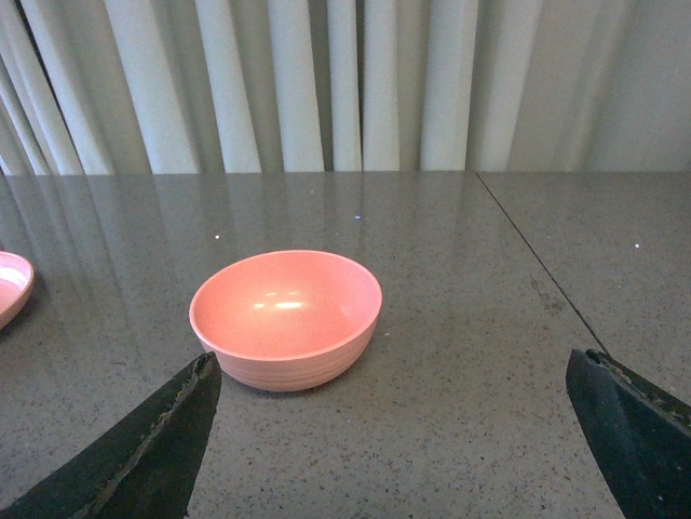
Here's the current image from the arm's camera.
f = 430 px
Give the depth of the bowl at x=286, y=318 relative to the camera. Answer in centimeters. About 36.4 cm from the camera.
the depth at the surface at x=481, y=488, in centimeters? Approximately 23.2 cm.
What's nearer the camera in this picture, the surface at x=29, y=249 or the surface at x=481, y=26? The surface at x=29, y=249 is closer.
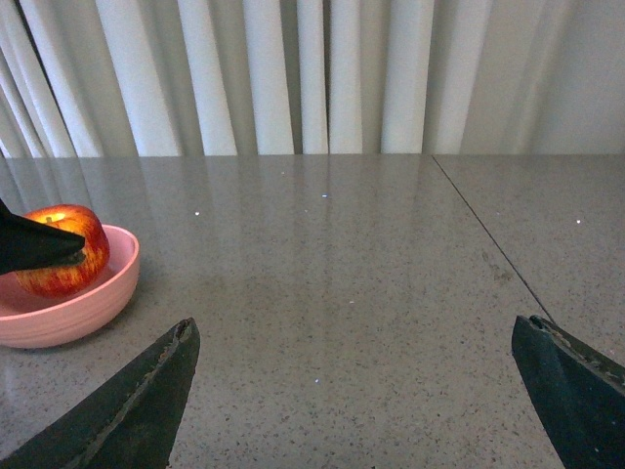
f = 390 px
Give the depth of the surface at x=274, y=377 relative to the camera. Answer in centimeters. About 27.2 cm from the camera.
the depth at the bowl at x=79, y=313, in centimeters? Approximately 26.4 cm.
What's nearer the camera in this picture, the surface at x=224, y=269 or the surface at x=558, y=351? The surface at x=558, y=351 is closer.
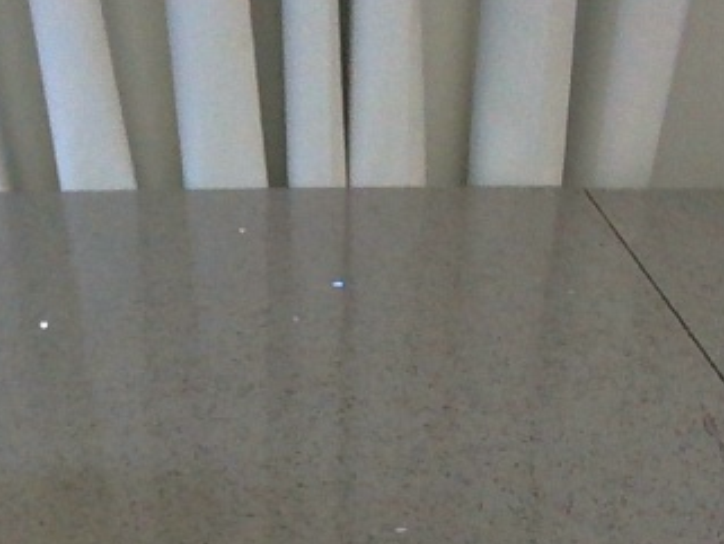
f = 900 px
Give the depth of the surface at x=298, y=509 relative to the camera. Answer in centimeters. About 34.4 cm from the camera.
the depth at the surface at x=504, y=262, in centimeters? Approximately 58.4 cm.
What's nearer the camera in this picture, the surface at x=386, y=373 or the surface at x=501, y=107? The surface at x=386, y=373 is closer.
